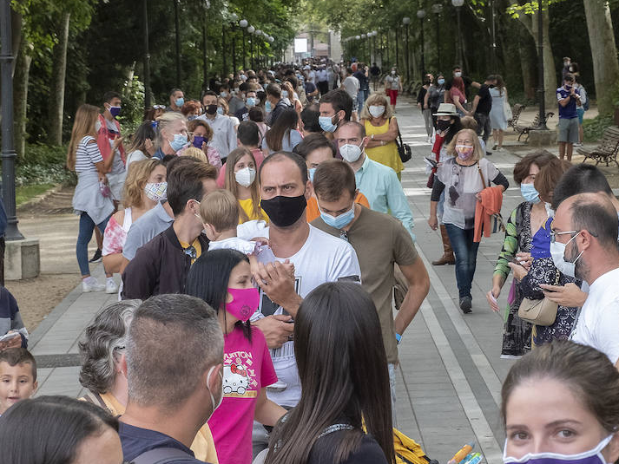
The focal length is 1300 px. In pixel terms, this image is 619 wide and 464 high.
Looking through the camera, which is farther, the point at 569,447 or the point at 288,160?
the point at 288,160

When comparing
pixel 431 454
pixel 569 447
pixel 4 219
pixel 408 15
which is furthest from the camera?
pixel 408 15

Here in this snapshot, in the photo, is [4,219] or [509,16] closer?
[4,219]

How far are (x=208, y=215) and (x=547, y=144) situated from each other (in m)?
28.6

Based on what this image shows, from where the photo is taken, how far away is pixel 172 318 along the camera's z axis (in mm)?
3507

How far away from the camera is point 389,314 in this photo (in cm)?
719

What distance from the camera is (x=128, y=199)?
1051cm

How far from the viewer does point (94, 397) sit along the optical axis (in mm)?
4456

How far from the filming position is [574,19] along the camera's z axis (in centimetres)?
5773

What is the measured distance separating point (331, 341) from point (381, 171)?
6.35 metres

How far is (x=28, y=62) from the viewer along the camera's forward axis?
32.7m

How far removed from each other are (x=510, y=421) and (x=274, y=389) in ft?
12.0

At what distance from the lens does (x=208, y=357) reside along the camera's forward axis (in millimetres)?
3438

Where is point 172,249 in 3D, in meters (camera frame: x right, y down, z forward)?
(-0.72, 0.09, 6.92)

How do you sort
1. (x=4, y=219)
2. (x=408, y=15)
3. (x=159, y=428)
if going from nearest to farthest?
(x=159, y=428) < (x=4, y=219) < (x=408, y=15)

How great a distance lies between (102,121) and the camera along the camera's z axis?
52.0 ft

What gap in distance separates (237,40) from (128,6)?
36264mm

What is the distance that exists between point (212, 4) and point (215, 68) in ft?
69.8

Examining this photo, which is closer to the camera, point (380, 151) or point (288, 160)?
point (288, 160)

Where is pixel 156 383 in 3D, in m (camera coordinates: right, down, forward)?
(-0.39, 0.39, 3.36)

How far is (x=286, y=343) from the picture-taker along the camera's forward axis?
6.06 meters

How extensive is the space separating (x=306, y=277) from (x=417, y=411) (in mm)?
3609

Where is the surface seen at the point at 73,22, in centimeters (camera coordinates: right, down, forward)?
(-595, -528, 3367)
